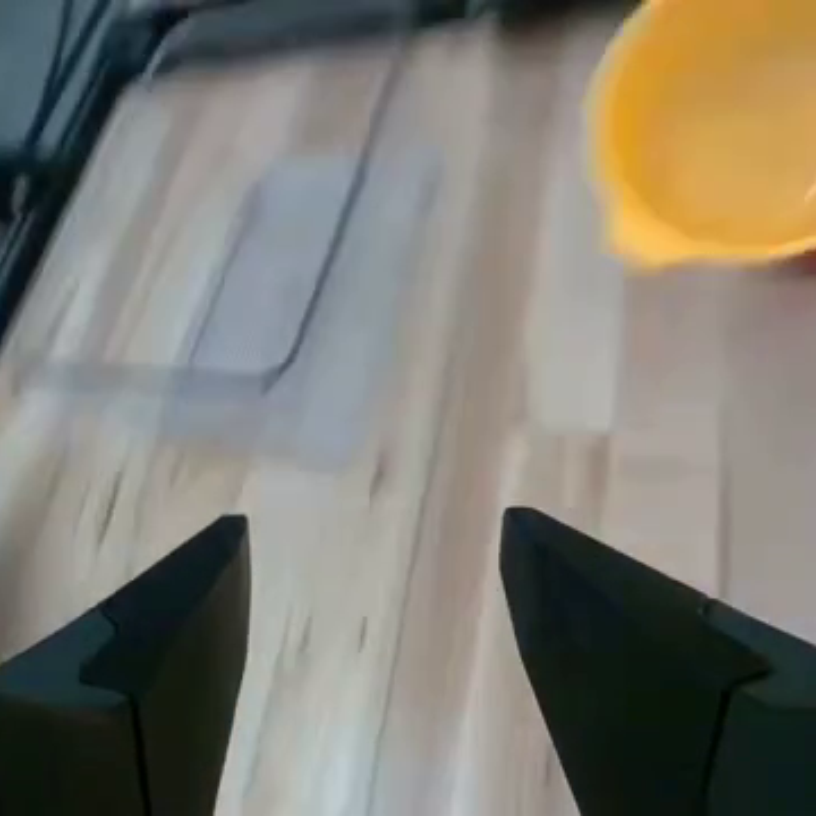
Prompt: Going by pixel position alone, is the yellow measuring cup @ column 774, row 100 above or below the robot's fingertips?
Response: Above.

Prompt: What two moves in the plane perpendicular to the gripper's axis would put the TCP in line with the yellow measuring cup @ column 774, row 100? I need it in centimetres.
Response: 11.2 cm right, 6.8 cm up.

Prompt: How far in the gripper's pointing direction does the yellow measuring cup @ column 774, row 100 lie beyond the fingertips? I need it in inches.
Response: Roughly 4.3 in.

